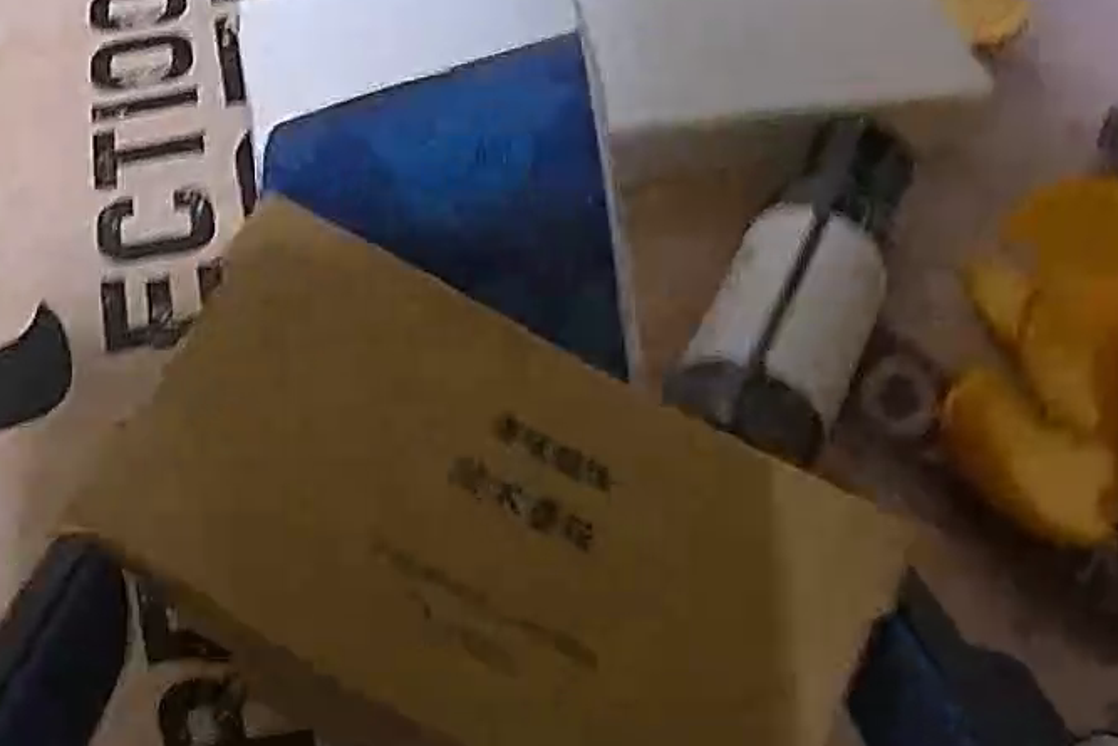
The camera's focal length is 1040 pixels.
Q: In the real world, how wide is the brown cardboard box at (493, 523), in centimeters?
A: approximately 4.0 cm
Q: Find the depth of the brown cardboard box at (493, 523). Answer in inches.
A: approximately 3.9 in
